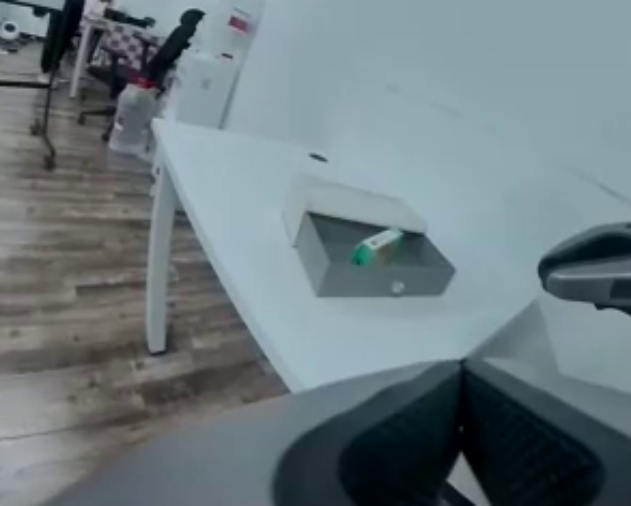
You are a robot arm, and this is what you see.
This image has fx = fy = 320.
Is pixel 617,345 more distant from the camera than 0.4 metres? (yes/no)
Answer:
Yes
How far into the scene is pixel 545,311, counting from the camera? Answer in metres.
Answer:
0.621
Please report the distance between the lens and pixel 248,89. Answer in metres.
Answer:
1.746
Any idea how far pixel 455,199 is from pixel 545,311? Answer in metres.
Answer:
0.375
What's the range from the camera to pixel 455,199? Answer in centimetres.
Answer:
79.2
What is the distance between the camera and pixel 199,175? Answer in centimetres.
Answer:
66.1
